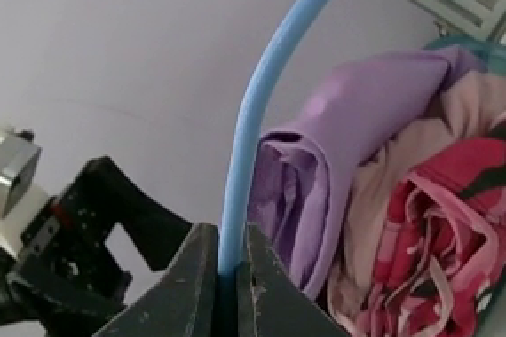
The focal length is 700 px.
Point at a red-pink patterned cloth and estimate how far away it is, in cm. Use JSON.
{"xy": [457, 208], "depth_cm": 50.3}
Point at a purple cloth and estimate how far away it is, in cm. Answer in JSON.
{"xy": [366, 98], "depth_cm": 55.9}
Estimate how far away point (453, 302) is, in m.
0.53
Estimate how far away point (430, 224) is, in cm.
54.5
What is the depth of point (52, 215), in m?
0.48
